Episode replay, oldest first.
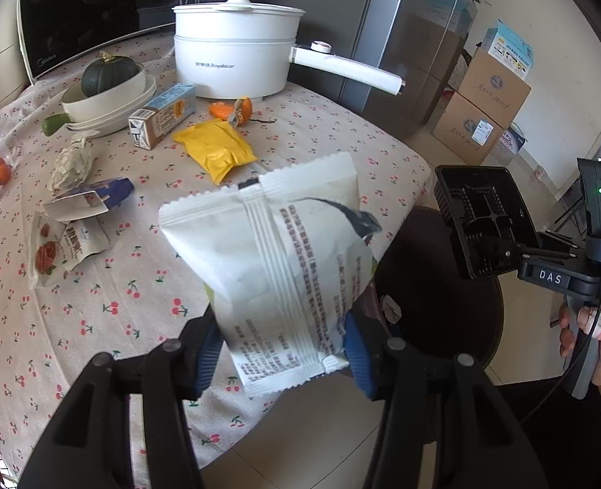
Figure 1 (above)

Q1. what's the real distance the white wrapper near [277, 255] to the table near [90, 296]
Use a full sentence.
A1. distance from the white wrapper near [277, 255] to the table near [90, 296] is roughly 203 millimetres

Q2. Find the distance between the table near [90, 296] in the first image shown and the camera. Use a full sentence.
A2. The range from the camera to the table near [90, 296] in the first image shown is 163 millimetres.

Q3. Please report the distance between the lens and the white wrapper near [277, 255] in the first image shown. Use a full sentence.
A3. In camera coordinates, the white wrapper near [277, 255] in the first image shown has a depth of 83 millimetres.

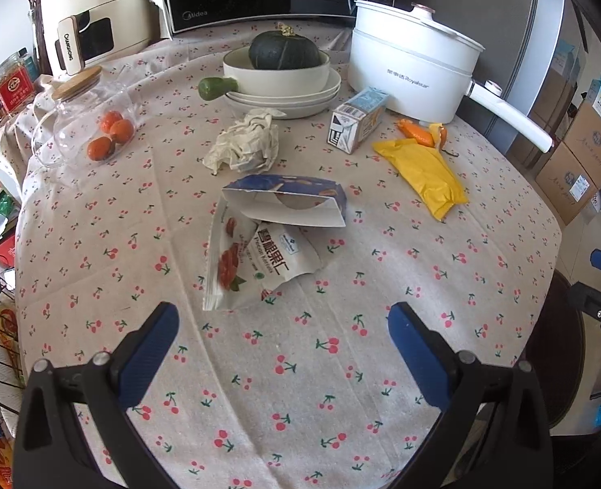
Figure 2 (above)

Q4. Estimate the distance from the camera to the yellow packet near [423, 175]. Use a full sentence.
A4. Looking through the camera, the yellow packet near [423, 175] is about 238 millimetres away.

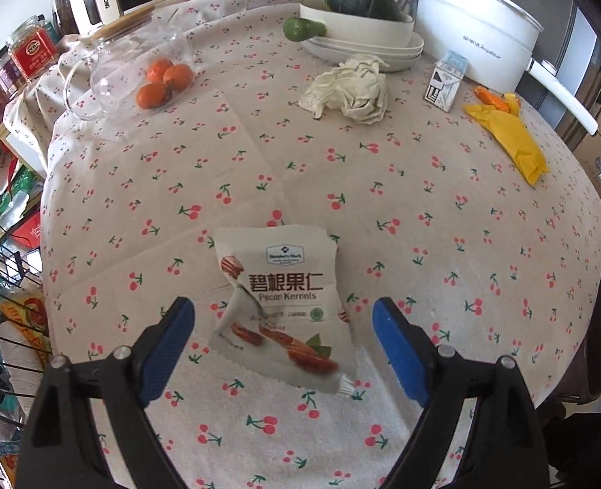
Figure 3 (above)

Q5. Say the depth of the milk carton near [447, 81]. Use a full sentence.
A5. The milk carton near [447, 81] sits 185 millimetres from the camera.

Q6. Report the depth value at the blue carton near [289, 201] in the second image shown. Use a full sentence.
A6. From the lens, the blue carton near [289, 201] in the second image shown is about 181 millimetres away.

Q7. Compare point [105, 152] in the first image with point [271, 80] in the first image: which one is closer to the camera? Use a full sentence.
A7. Between point [105, 152] in the first image and point [271, 80] in the first image, the one that comes first in depth is point [105, 152] in the first image.

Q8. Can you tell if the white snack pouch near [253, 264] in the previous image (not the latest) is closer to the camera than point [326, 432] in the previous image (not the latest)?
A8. nope

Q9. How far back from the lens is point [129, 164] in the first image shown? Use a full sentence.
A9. Judging by eye, point [129, 164] in the first image shown is 243 millimetres from the camera.

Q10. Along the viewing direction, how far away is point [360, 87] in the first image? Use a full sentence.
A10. Judging by eye, point [360, 87] in the first image is 476 millimetres from the camera.

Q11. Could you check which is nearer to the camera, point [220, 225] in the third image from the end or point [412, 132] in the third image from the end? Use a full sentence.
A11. Comparing how far point [220, 225] in the third image from the end and point [412, 132] in the third image from the end are from the camera, the nearer is point [220, 225] in the third image from the end.

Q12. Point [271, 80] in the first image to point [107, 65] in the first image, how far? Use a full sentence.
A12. The segment joining point [271, 80] in the first image and point [107, 65] in the first image has a length of 277 millimetres.

